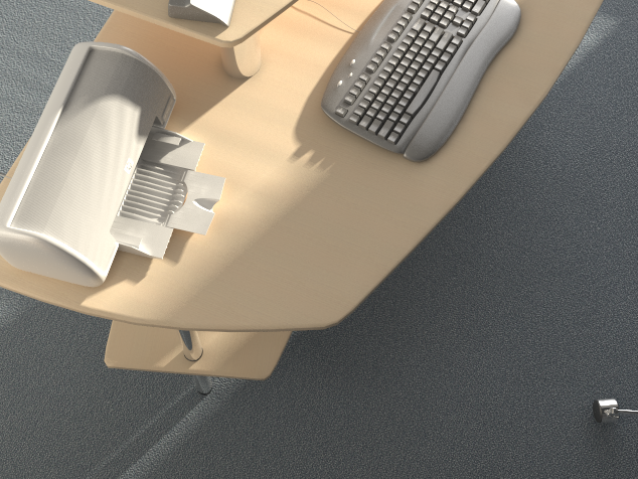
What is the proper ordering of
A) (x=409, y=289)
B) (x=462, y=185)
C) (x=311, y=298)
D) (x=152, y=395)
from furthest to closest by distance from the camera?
(x=409, y=289)
(x=152, y=395)
(x=462, y=185)
(x=311, y=298)

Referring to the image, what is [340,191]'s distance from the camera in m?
1.72

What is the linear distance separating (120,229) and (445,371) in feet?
3.39

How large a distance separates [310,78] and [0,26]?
55.9 inches

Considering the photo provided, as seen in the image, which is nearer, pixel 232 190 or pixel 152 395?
pixel 232 190

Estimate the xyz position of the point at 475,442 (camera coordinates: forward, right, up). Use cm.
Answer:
(225, 39, -51)

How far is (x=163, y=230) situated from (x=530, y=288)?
117 cm

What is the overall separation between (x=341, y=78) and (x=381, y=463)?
0.98m

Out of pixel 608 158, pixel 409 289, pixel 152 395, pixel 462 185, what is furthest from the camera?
pixel 608 158

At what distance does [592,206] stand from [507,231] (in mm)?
257

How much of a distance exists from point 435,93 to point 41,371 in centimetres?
125

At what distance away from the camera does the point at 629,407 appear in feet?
7.54

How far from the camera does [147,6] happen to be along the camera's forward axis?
5.61 feet

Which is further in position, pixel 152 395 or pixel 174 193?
pixel 152 395

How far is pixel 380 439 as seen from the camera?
2.25 m

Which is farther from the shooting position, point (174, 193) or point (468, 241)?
point (468, 241)

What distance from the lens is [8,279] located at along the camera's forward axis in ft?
5.33

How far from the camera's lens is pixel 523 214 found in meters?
2.54

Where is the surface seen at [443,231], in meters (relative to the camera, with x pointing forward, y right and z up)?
(2.51, 0.35, 0.02)

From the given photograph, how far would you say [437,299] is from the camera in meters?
2.42

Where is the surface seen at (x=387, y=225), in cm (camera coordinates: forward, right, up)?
(169, 13, 3)

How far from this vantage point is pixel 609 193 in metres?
2.57

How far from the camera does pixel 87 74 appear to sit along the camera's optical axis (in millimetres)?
1647
